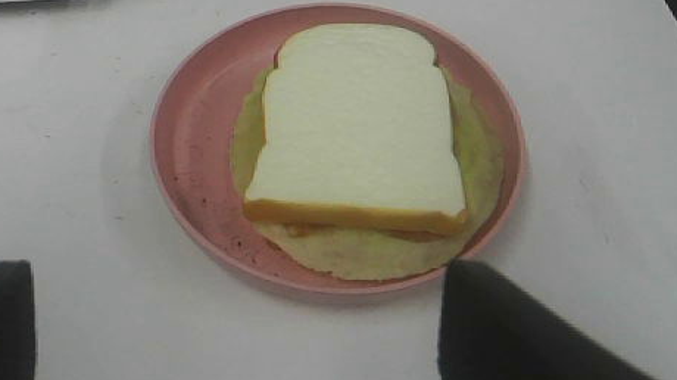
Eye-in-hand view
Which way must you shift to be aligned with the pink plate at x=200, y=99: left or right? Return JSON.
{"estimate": "left"}
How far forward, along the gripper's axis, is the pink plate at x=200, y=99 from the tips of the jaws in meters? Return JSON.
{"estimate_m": 0.337}
